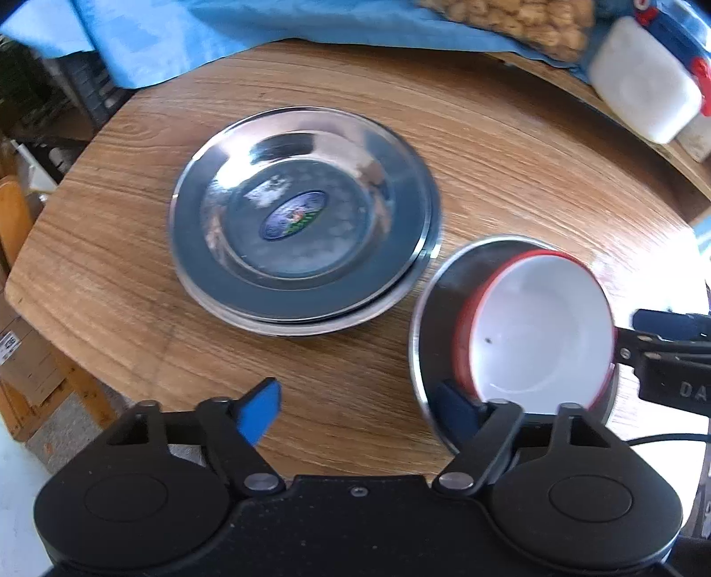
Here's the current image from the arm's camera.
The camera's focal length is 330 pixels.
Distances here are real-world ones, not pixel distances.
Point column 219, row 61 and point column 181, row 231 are 266mm apart.
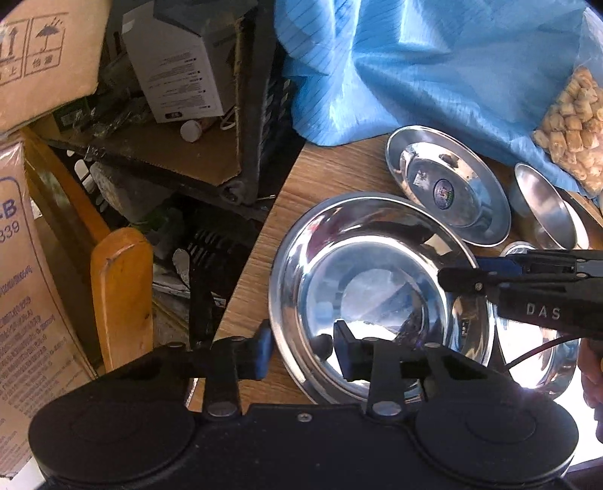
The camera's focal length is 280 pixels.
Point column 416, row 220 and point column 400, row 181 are 58mm apart.
